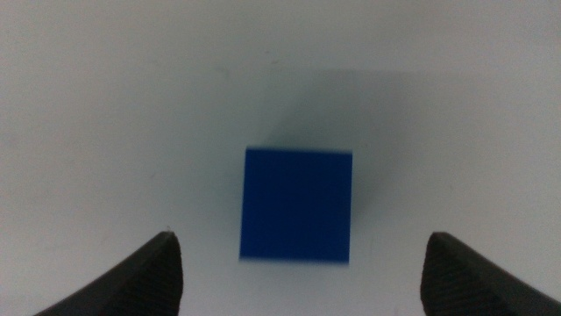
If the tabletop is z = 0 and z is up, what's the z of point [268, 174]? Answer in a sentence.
Relative to the tabletop, the height of point [268, 174] is 0.052 m.
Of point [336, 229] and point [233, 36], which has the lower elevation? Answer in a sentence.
The one that's lower is point [233, 36].
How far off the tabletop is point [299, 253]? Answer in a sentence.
Relative to the tabletop, the height of point [299, 253] is 0.053 m.
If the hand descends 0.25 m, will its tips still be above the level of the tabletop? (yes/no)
No
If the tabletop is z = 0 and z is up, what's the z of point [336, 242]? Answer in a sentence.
Relative to the tabletop, the height of point [336, 242] is 0.053 m.
